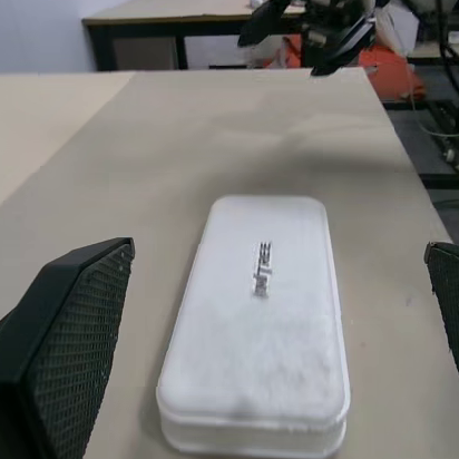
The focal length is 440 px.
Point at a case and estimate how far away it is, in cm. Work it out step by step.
Position in the image: (257, 320)
Edge pixels: (174, 328), (341, 328)
Size in pixels = 341 - 174 = 167 px
Actual size ≈ 8.4 cm
Depth = focal length · actual size / size in pixels = 440 · 8.4 / 167 = 22.1 cm
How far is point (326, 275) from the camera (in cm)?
25.4
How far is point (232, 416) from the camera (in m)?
0.185
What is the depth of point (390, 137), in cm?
47.8
